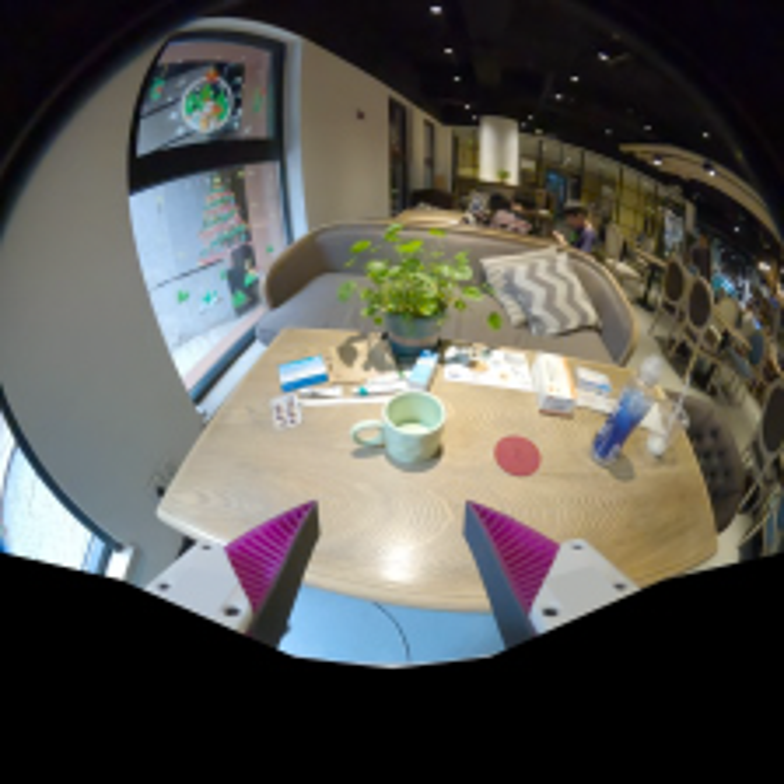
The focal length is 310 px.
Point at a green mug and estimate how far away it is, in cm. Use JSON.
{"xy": [421, 421], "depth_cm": 56.0}
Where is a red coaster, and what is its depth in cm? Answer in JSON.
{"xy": [516, 456], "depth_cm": 51.4}
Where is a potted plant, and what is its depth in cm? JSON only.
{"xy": [411, 288], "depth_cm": 61.1}
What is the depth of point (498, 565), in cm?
9.0
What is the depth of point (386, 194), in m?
3.115
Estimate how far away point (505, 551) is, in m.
0.098
